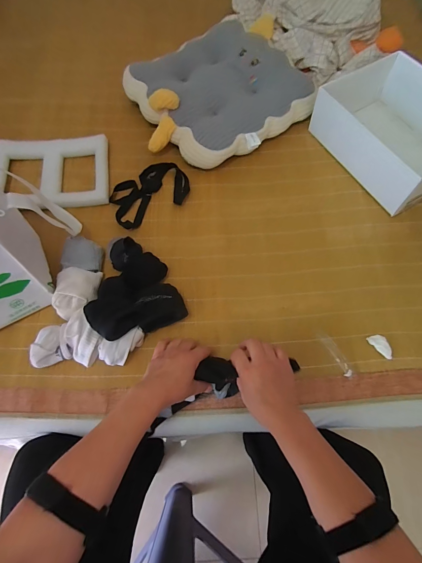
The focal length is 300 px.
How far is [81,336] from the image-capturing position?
0.55m

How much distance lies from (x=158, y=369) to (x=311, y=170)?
1.996ft

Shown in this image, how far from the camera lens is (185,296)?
0.63 m

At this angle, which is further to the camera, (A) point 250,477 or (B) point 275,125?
(A) point 250,477

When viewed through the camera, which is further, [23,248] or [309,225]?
[309,225]

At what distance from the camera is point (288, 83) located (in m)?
0.79

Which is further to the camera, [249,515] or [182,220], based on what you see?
[249,515]

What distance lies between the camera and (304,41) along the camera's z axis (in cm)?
83.7

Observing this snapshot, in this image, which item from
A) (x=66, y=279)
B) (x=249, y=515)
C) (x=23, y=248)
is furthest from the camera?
(x=249, y=515)

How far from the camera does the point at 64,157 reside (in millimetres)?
753

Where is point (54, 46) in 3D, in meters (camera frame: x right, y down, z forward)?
(-0.507, -0.764, 0.966)

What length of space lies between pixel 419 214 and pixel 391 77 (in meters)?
0.39

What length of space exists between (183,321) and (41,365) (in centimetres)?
27.0

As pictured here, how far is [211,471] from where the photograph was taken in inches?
36.71

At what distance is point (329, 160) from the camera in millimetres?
768

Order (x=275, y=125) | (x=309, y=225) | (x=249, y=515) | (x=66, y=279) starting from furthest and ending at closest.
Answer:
(x=249, y=515) > (x=275, y=125) > (x=309, y=225) > (x=66, y=279)

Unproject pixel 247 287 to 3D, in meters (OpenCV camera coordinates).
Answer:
(0.078, 0.012, 0.636)

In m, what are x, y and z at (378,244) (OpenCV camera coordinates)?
(0.372, -0.081, 0.659)

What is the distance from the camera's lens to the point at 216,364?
50.4 cm

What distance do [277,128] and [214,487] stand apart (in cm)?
105.3

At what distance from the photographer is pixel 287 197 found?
714 millimetres

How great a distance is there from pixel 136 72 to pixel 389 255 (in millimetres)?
796

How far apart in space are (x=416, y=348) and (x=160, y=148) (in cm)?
72.3
